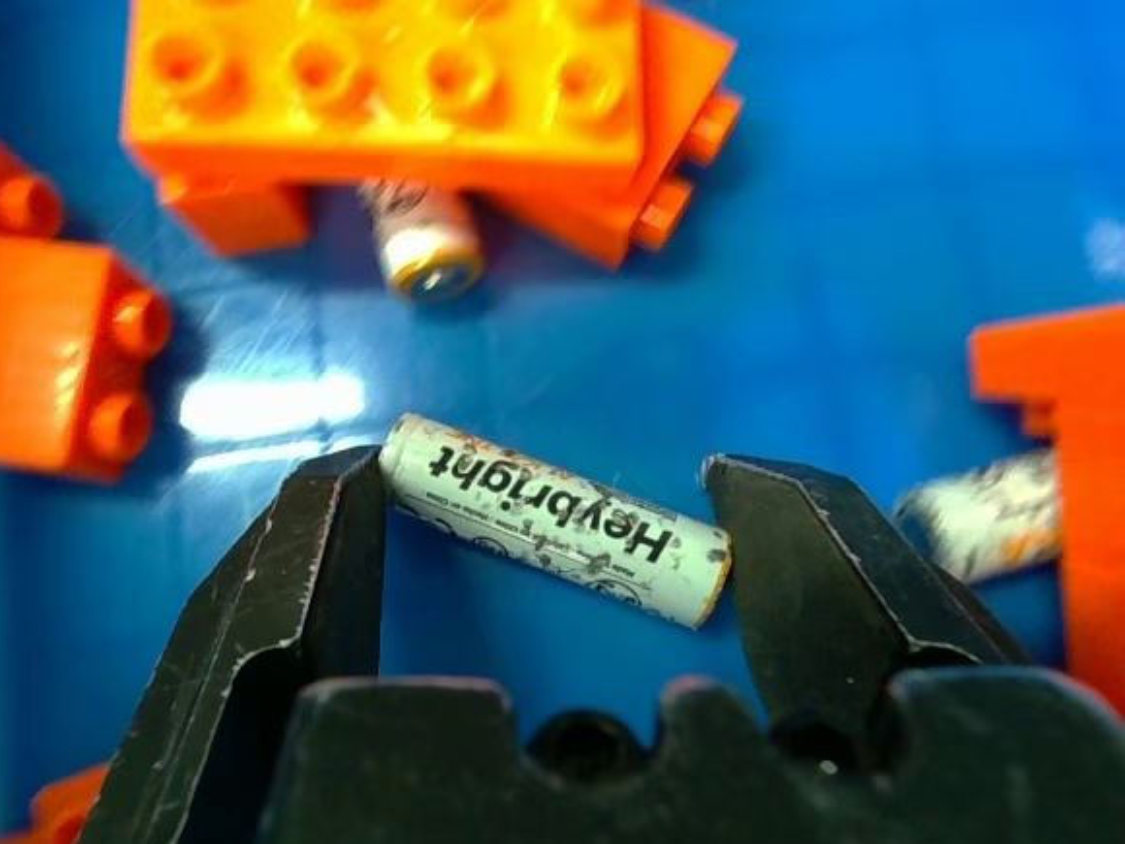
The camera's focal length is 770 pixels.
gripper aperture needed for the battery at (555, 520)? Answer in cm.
Approximately 1.4 centimetres.
